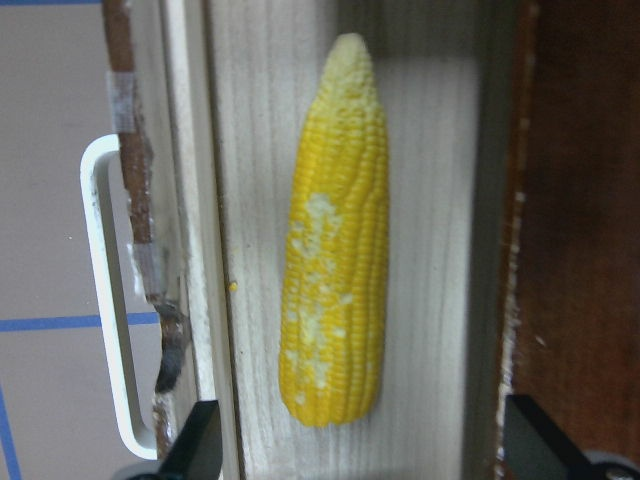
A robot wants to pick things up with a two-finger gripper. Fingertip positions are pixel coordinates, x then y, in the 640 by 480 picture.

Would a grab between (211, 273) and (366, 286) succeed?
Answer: No

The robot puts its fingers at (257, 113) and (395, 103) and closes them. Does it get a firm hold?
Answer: No

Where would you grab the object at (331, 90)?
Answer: [[266, 229], [408, 237]]

